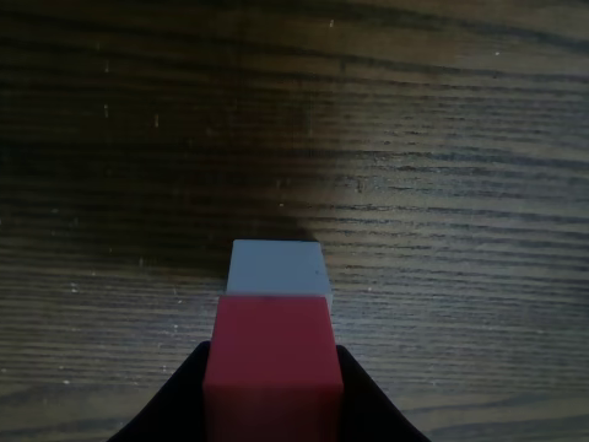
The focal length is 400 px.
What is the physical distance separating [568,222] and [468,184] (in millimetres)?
35

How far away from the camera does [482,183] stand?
0.12 meters

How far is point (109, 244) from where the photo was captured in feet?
0.38

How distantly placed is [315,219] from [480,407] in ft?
0.34

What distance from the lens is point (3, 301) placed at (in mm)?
122

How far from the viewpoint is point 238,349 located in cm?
7.6

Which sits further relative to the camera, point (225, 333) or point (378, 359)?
point (378, 359)

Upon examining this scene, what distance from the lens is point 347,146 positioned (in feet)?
0.36

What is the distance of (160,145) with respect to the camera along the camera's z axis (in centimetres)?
10.5

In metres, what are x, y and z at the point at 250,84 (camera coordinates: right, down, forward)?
(-0.011, -0.035, 0.100)

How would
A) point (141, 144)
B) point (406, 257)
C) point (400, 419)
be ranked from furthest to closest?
1. point (406, 257)
2. point (141, 144)
3. point (400, 419)

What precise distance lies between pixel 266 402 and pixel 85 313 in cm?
8.4

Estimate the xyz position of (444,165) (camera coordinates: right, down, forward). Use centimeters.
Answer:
(4.1, -1.5, 11.3)

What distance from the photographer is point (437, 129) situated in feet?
0.35

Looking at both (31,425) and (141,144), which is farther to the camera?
(31,425)

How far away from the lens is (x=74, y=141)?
102mm

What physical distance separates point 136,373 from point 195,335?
28mm

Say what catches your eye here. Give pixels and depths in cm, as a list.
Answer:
- red cube (273, 338): 8.0 cm
- white cube (276, 269): 10.4 cm
